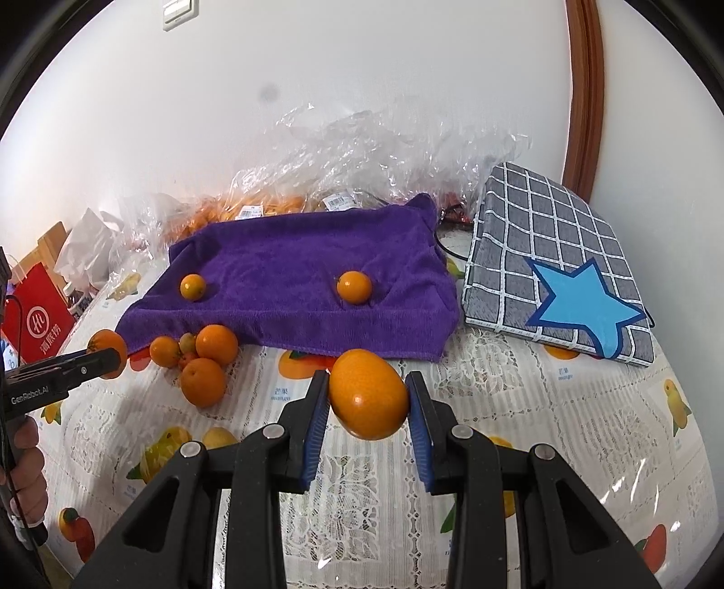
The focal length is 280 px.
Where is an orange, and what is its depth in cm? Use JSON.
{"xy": [368, 395], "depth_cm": 9.8}
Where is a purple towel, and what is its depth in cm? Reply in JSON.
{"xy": [270, 272], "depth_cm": 32.7}
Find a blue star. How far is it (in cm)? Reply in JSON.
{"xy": [579, 301], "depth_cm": 23.4}
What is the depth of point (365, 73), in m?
0.36
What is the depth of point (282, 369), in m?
0.23
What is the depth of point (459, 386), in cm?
20.7
